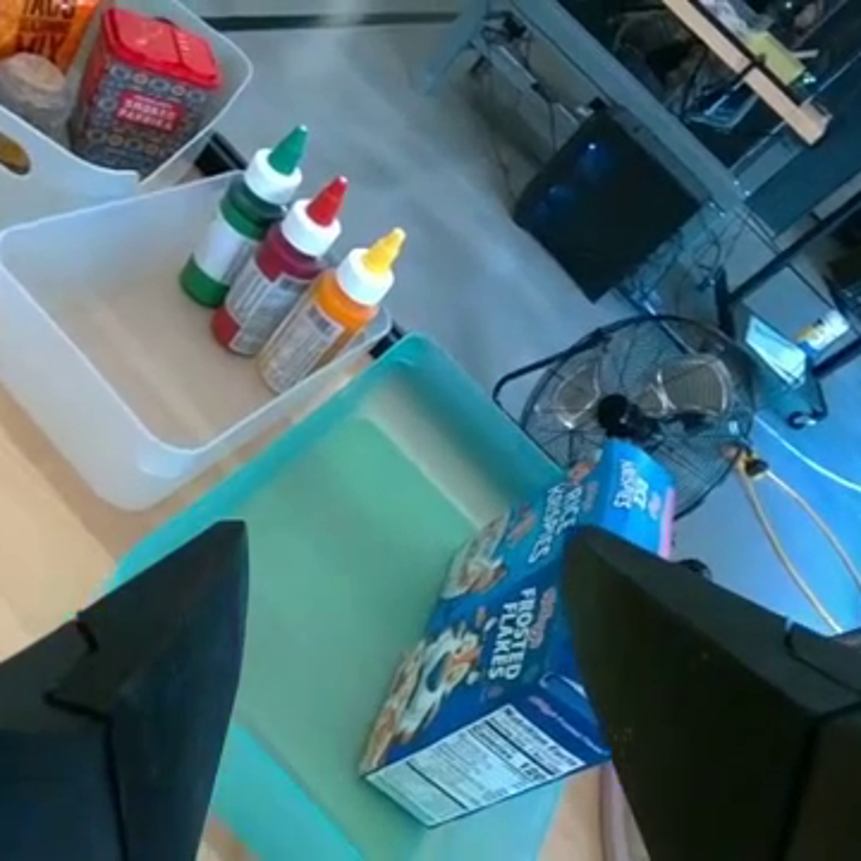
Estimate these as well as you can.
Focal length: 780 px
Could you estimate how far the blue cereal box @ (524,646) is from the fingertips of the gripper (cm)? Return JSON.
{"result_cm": 20.5}

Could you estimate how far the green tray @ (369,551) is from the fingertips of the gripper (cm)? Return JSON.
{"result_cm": 31.7}

